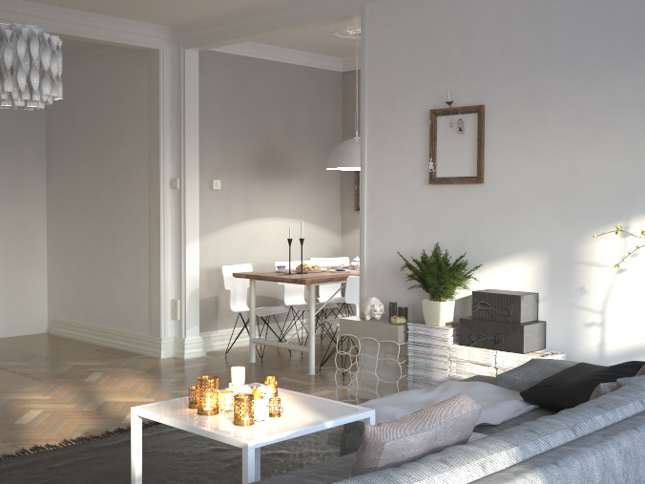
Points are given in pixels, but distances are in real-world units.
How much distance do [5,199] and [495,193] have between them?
5195 mm

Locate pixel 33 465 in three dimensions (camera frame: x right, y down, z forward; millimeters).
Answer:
(-1449, 1121, 4217)

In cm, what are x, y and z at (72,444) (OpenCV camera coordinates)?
(-137, 110, 459)

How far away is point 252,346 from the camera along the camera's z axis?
23.0ft

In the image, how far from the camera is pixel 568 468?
2104 mm

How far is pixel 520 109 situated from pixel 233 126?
3409 millimetres

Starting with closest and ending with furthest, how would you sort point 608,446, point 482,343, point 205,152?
point 608,446 → point 482,343 → point 205,152

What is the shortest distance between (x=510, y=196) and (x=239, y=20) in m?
2.73

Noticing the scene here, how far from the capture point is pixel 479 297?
4899 mm

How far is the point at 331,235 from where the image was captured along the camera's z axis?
8.69 meters

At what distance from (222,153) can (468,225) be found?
3094mm

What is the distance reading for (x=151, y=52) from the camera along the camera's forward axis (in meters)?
7.16

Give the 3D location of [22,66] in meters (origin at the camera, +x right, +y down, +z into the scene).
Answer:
(-1.22, -0.71, 3.41)

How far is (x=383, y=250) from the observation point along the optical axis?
5.65 m

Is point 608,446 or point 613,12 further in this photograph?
point 613,12

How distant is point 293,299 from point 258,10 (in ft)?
9.05

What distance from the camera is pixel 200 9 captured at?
638 centimetres

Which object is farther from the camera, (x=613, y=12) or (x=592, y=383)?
(x=613, y=12)

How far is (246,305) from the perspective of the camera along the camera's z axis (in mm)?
7484

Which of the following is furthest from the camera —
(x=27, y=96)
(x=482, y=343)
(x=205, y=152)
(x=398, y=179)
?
(x=205, y=152)

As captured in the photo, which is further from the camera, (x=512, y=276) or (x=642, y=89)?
(x=512, y=276)

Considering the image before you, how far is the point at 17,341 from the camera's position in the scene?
26.3 ft

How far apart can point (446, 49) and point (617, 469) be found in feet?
11.4
